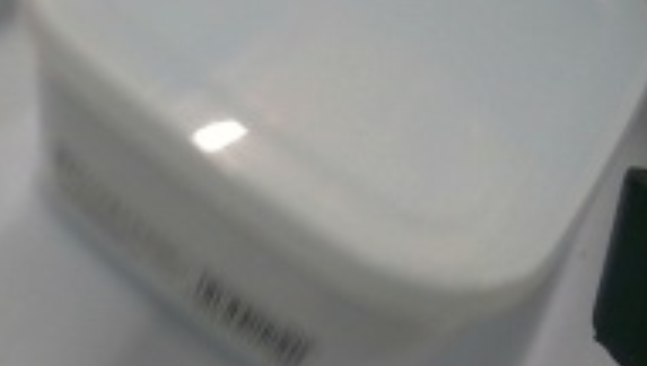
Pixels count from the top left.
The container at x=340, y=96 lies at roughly 5 inches from the camera.
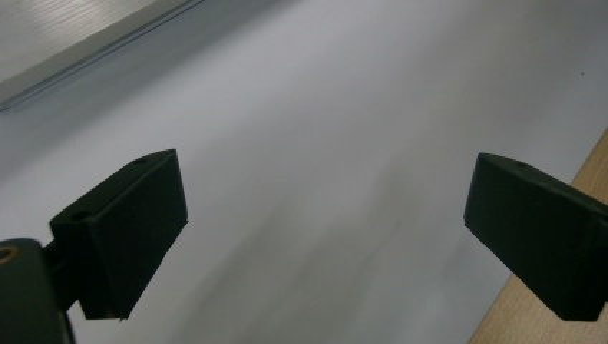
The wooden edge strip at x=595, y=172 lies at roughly 6 inches from the camera.
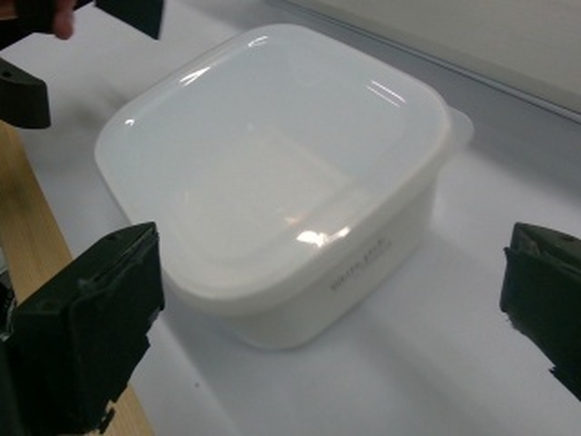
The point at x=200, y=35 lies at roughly 13 inches from the camera.
